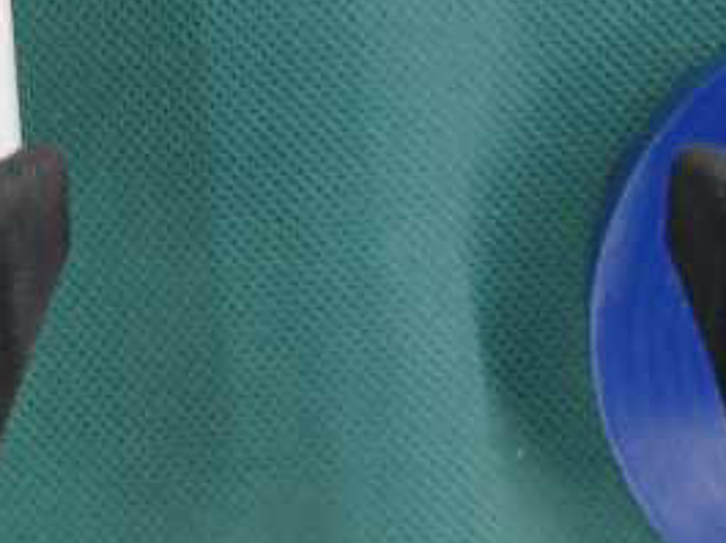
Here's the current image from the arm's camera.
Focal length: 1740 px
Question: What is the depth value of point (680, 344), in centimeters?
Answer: Looks like 19.2 cm.

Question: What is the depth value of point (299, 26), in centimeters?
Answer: Looks like 20.8 cm.

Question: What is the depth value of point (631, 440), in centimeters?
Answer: Looks like 19.4 cm.

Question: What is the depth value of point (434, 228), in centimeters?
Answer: Looks like 21.1 cm.

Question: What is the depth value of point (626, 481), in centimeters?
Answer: Looks like 21.4 cm.

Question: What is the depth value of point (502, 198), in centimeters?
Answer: Looks like 21.0 cm.

